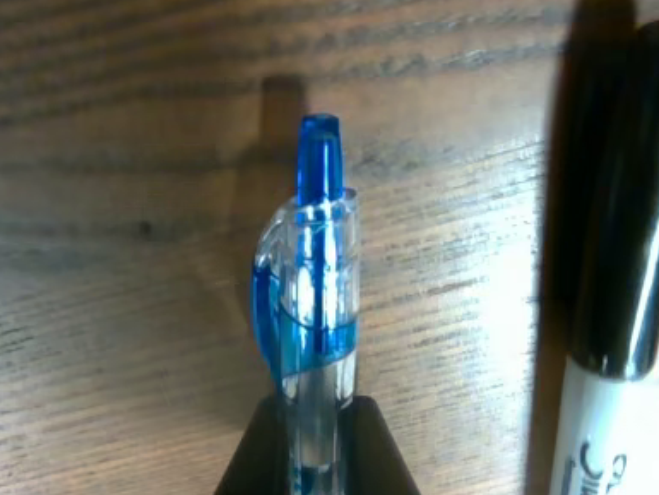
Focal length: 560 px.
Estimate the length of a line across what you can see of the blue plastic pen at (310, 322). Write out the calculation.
True size: about 1.6 cm
Edge pixels: (254, 322), (356, 322)
Apparent size = 356 - 254 = 102 px
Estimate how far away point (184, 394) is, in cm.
9.6
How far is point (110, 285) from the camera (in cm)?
8.7
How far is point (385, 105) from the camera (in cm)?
7.7
